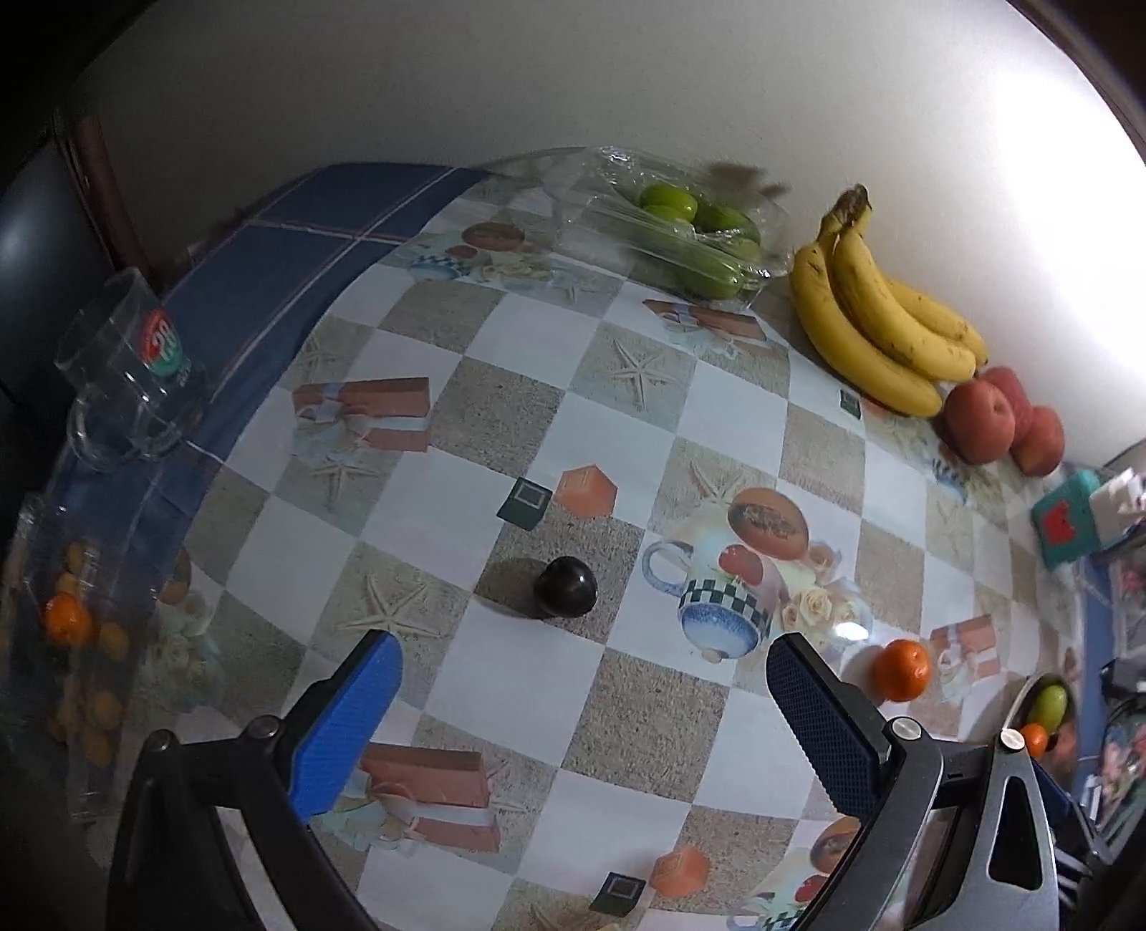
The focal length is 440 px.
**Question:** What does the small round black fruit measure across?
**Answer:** 2.8 centimetres.

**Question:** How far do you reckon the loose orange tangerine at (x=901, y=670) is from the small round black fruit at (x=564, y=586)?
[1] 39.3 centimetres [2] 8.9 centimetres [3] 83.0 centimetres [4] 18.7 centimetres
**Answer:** [4]

